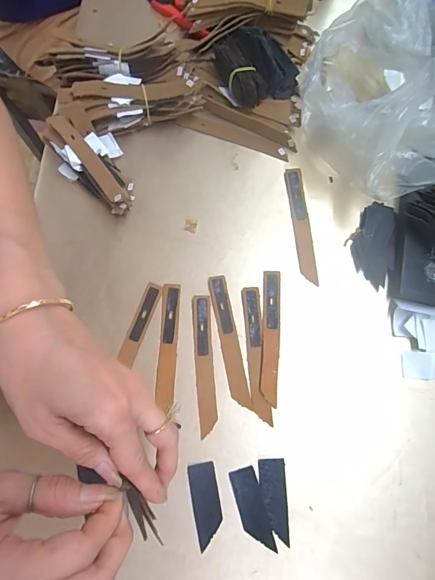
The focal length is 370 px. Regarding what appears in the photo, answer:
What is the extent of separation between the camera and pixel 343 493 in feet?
1.031

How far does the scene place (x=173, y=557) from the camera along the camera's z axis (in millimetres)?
303

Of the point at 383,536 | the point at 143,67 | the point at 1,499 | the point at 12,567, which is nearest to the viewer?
the point at 12,567

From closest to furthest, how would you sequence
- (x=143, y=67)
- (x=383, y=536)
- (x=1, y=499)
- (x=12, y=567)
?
(x=12, y=567)
(x=1, y=499)
(x=383, y=536)
(x=143, y=67)

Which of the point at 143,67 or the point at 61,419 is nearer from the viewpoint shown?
the point at 61,419

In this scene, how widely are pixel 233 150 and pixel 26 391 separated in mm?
310

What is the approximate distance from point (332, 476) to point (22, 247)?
304mm

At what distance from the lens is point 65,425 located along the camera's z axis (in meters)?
0.211

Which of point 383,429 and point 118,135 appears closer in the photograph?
point 383,429

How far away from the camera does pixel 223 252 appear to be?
0.368m

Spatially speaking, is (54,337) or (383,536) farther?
(383,536)

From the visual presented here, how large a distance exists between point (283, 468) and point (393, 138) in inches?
11.84

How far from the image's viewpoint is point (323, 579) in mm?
298

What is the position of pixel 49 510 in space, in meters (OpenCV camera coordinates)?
(-0.093, 0.122, 0.204)

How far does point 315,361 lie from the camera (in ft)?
1.133

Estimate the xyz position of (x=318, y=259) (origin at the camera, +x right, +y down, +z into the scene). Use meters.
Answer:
(0.101, -0.030, 0.366)

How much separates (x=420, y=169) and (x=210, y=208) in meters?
0.200

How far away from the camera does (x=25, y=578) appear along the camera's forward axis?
173mm

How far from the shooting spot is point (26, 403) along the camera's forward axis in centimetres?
20.2

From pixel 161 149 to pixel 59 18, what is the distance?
35.5 cm

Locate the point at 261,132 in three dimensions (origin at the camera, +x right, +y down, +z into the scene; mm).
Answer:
(47, -169, 395)

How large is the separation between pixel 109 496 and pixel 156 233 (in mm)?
239

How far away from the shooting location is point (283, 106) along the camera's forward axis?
403 millimetres
